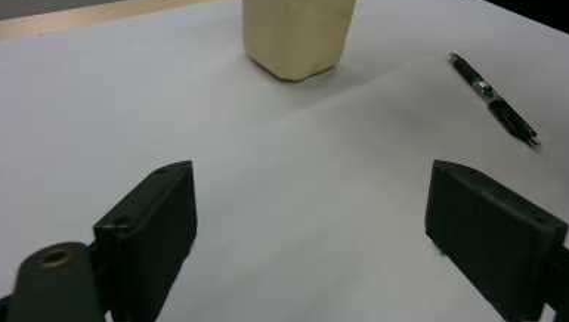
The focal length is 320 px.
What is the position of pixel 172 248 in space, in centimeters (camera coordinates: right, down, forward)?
(-2.8, 2.2, 8.1)

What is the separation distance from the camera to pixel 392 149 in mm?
266

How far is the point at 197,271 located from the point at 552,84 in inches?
16.73

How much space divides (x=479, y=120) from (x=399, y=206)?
147 mm

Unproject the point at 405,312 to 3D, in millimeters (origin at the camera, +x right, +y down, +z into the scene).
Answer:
(68, 85, 180)

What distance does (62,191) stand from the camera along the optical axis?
0.211 metres

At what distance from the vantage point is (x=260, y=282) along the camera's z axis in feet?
0.602

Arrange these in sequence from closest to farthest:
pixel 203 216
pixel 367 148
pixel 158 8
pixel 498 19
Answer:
pixel 203 216
pixel 367 148
pixel 158 8
pixel 498 19

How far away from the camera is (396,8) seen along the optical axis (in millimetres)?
465

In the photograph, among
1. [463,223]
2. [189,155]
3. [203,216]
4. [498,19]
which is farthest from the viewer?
[498,19]

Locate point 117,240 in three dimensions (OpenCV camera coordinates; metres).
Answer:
(-0.033, 0.016, 0.063)

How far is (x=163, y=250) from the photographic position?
7.5 cm

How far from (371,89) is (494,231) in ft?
0.871

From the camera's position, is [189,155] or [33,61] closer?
[189,155]

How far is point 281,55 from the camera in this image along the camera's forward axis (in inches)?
11.26

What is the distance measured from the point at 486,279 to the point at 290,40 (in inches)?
9.44

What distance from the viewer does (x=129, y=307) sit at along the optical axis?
0.223 ft

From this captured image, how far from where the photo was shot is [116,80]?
29.2 centimetres

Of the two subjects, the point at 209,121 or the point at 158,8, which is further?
the point at 158,8

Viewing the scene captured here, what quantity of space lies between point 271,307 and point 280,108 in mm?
169

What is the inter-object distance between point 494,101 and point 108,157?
1.135 feet

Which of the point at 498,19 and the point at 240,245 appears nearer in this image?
the point at 240,245

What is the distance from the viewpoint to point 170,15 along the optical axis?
38.4 centimetres
